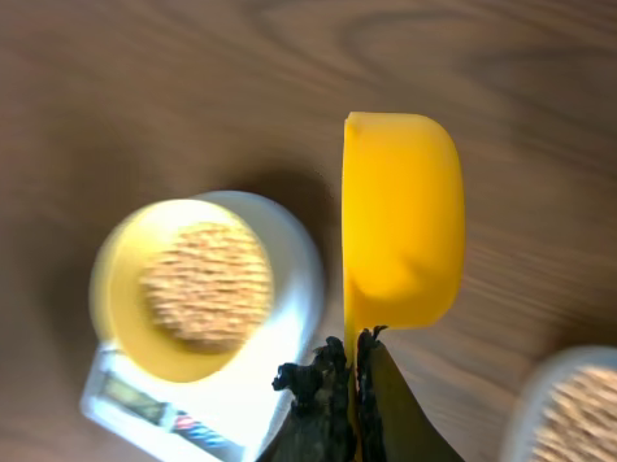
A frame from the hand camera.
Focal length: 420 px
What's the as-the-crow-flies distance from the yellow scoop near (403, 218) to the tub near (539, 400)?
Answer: Approx. 19.5 cm.
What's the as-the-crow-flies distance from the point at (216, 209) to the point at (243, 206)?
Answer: Approx. 4.4 cm.
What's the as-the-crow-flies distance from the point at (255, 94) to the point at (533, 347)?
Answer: Approx. 30.2 cm.
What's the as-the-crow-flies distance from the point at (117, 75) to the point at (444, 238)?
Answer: Approx. 40.1 cm.
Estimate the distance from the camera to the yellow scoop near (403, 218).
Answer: Approx. 10.0 cm.
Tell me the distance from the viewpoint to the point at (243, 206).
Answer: Approx. 31.9 cm.
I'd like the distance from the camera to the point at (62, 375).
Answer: Approx. 39.1 cm.
